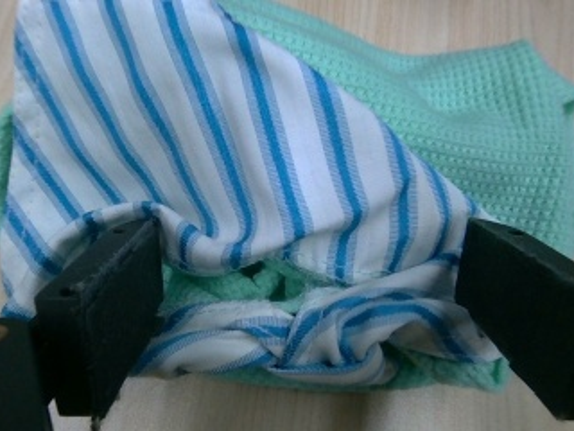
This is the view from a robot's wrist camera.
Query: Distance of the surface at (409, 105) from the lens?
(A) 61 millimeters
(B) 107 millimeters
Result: B
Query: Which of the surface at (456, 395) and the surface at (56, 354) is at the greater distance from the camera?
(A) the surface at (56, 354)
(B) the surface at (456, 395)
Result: B
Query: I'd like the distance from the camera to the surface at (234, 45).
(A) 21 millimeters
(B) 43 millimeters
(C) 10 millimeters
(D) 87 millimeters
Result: D
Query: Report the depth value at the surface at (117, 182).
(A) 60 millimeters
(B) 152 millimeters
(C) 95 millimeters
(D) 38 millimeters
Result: C
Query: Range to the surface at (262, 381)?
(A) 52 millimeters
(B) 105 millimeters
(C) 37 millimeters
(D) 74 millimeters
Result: B
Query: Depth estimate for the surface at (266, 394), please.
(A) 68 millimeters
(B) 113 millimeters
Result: B
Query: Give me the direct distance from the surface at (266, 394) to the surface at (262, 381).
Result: 11 millimeters
